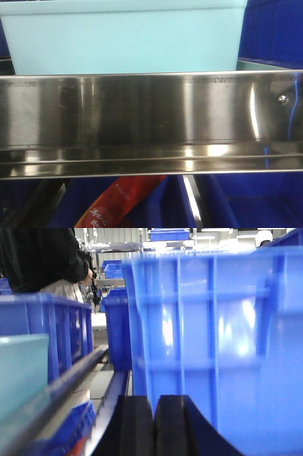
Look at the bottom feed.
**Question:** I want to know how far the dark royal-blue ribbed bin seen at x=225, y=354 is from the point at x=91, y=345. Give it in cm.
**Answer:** 67.1 centimeters

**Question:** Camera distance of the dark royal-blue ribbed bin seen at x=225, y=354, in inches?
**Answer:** 9.2 inches

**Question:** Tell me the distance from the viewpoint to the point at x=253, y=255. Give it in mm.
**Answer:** 215 millimeters

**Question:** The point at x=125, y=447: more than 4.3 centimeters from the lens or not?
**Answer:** Yep

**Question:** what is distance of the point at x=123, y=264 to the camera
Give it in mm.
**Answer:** 226 millimeters

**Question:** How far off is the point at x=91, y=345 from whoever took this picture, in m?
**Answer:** 0.857 meters

